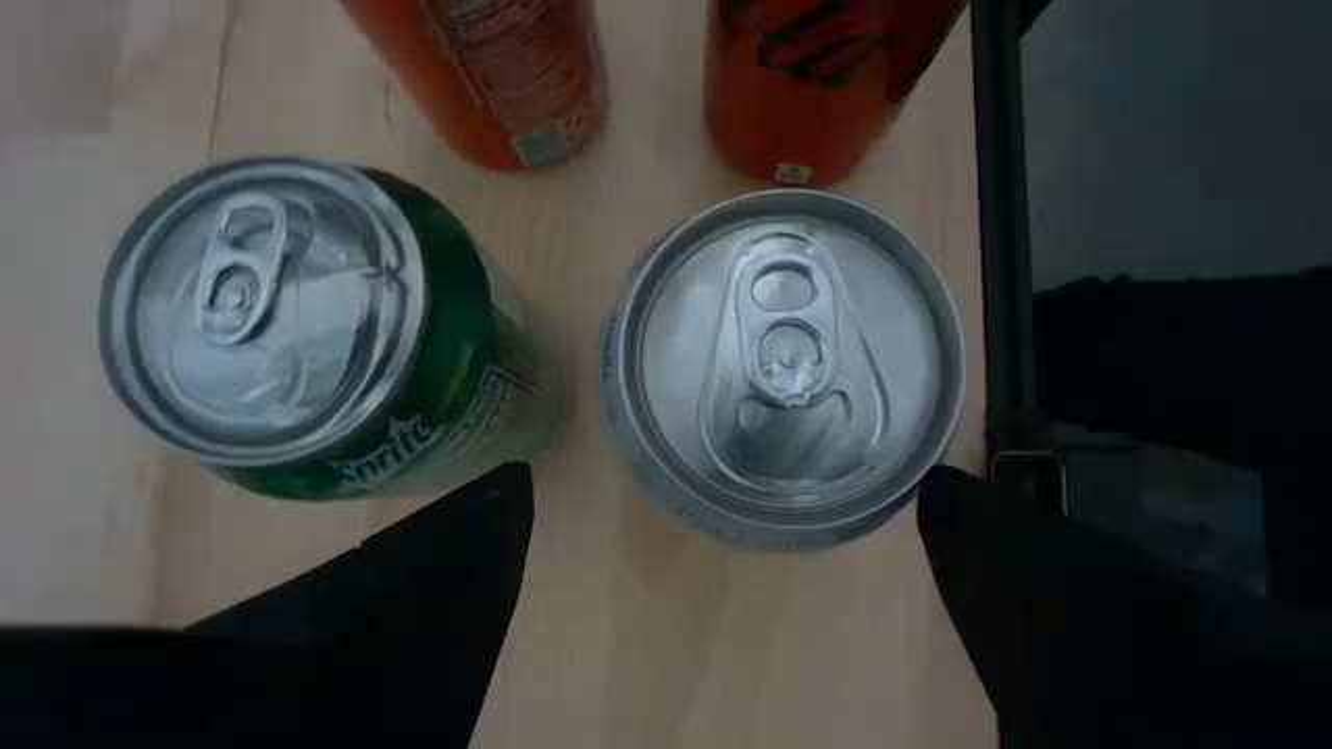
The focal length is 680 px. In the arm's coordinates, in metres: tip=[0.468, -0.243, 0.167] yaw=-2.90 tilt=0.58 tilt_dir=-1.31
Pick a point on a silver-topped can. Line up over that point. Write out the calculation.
Silver-topped can: at (791, 365)
Spot straight below the gripper: (733, 498)
Offset right in the picture ≈ 0.009 m
Offset up in the picture ≈ 0.019 m
Picture right, in the arm's axes = (cos(yaw), sin(yaw)) = (cos(-2.90), sin(-2.90)) = (-0.971, -0.239)
Picture up, in the arm's axes = (-sin(yaw), cos(yaw)) = (0.239, -0.971)
Move = offset right × picture right + offset up × picture up = 0.009 × (-0.971, -0.239) + 0.019 × (0.239, -0.971) = (-0.004, -0.021) m
Target = tip + move = (0.468, -0.243) + (-0.004, -0.021) = (0.464, -0.264) m
Distance to move = √((-0.004)² + (-0.021)²) = 0.021 m
Lined up already (within 0.02 m)? 0.021 ≥ 0.02, so no
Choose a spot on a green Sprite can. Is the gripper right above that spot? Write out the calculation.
Green Sprite can: at (292, 333)
Spot straight below the gripper: (733, 498)
Offset right in the picture ≈ -0.069 m
Offset up in the picture ≈ 0.025 m
Picture right, in the arm's axes = (cos(yaw), sin(yaw)) = (cos(-2.90), sin(-2.90)) = (-0.971, -0.239)
Picture up, in the arm's axes = (-sin(yaw), cos(yaw)) = (0.239, -0.971)
Move = offset right × picture right + offset up × picture up = -0.069 × (-0.971, -0.239) + 0.025 × (0.239, -0.971) = (0.073, -0.008) m
Target = tip + move = (0.468, -0.243) + (0.073, -0.008) = (0.541, -0.251) m
Distance to move = √(0.073² + (-0.008)²) = 0.073 m
Lined up (within 0.02 m)? 0.073 ≥ 0.02, so no
